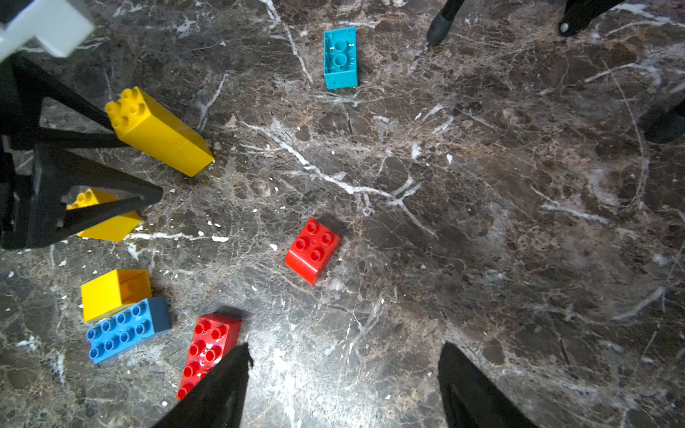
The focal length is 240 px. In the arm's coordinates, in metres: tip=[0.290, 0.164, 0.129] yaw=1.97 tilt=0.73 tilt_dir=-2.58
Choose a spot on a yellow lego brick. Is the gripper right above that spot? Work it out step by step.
Yellow lego brick: at (146, 125)
Going straight down, the gripper lands at: (360, 318)
Error right in the picture ~ -0.160 m
Error up in the picture ~ 0.139 m
Picture right, in the arm's axes = (cos(yaw), sin(yaw)) = (cos(1.97), sin(1.97)) = (-0.389, 0.921)
Picture up, in the arm's axes = (-sin(yaw), cos(yaw)) = (-0.921, -0.389)
Move = error right * picture right + error up * picture up = -0.160 * (-0.389, 0.921) + 0.139 * (-0.921, -0.389) = (-0.066, -0.201) m
Goal = tip + move = (0.290, 0.164) + (-0.066, -0.201) = (0.224, -0.037) m
Distance to move = sqrt((-0.066)**2 + (-0.201)**2) = 0.212 m
Lined up (within 0.02 m)? 0.212 >= 0.02, so no
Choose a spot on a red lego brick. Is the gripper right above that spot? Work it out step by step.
Red lego brick: at (317, 243)
Going straight down, the gripper lands at: (360, 318)
Error right in the picture ~ -0.034 m
Error up in the picture ~ 0.059 m
Picture right, in the arm's axes = (cos(yaw), sin(yaw)) = (cos(1.97), sin(1.97)) = (-0.389, 0.921)
Picture up, in the arm's axes = (-sin(yaw), cos(yaw)) = (-0.921, -0.389)
Move = error right * picture right + error up * picture up = -0.034 * (-0.389, 0.921) + 0.059 * (-0.921, -0.389) = (-0.041, -0.054) m
Goal = tip + move = (0.290, 0.164) + (-0.041, -0.054) = (0.249, 0.110) m
Distance to move = sqrt((-0.041)**2 + (-0.054)**2) = 0.068 m
Lined up (within 0.02 m)? 0.068 >= 0.02, so no
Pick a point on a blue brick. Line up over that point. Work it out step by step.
Blue brick: at (141, 320)
Going straight down, the gripper lands at: (360, 318)
Error right in the picture ~ -0.198 m
Error up in the picture ~ -0.003 m
Picture right, in the arm's axes = (cos(yaw), sin(yaw)) = (cos(1.97), sin(1.97)) = (-0.389, 0.921)
Picture up, in the arm's axes = (-sin(yaw), cos(yaw)) = (-0.921, -0.389)
Move = error right * picture right + error up * picture up = -0.198 * (-0.389, 0.921) + (-0.003) * (-0.921, -0.389) = (0.080, -0.181) m
Goal = tip + move = (0.290, 0.164) + (0.080, -0.181) = (0.370, -0.017) m
Distance to move = sqrt(0.080**2 + (-0.181)**2) = 0.198 m
Lined up already (within 0.02 m)? 0.198 >= 0.02, so no
